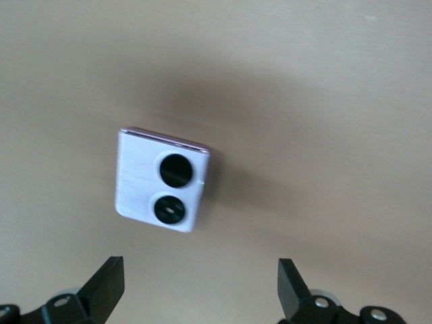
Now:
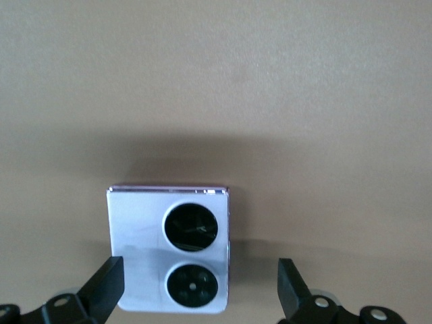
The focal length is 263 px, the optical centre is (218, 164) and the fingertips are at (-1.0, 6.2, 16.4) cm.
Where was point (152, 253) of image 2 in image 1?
[145, 182]
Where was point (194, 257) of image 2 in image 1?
[174, 191]
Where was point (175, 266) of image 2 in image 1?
[160, 194]
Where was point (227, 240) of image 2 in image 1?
[200, 185]
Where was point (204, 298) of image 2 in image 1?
[176, 219]
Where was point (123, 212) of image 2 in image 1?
[130, 149]
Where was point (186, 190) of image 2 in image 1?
[178, 144]
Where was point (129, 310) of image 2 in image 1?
[124, 215]
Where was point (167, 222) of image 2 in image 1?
[161, 163]
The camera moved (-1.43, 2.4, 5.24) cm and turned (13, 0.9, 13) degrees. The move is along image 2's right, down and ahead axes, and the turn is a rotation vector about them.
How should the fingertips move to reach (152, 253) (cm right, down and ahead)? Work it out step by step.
Match in image 1: (145, 182)
Lens distortion: small
Without the rotation = (145, 182) rotated by (-13, -0.9, -13) degrees = (150, 261)
Shift in y = 261 - 253 = 8 px, too small to triangulate
Depth by eye ~ 15.9 cm
Right of the camera = (x - centre x) * depth / focal length = (152 - 218) * 15.9 / 263 = -4.0 cm
Down from the camera = (y - centre y) * depth / focal length = (253 - 164) * 15.9 / 263 = 5.4 cm
From the fingertips = (right, down, depth) - fingertips = (-4.0, 5.4, 15.9) - (-1.0, 6.2, 16.4) = (-3.0, -0.8, -0.5) cm
Between the fingers? maybe
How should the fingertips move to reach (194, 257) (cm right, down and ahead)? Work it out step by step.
Match in image 1: (174, 191)
Lens distortion: small
Without the rotation = (174, 191) rotated by (-13, -0.9, -13) degrees = (182, 264)
Shift in x = 182 - 194 = -12 px
Pixels from centre = 182 - 218 = -36 px
Depth = (focal length * move right - pixels from centre * move ahead) / shift = (263 * (-1.43) - (-36) * 5.24) / (-12) = (-376.09 - (-188.64)) / (-12) = -187.45 / (-12) = 15.6 cm
Right of the camera = (x - centre x) * depth / focal length = (194 - 218) * 15.6 / 263 = -1.4 cm
Down from the camera = (y - centre y) * depth / focal length = (257 - 164) * 15.6 / 263 = 5.5 cm
From the fingertips = (right, down, depth) - fingertips = (-1.4, 5.5, 15.6) - (-1.0, 6.2, 16.4) = (-0.4, -0.7, -0.8) cm
Between the fingers? yes
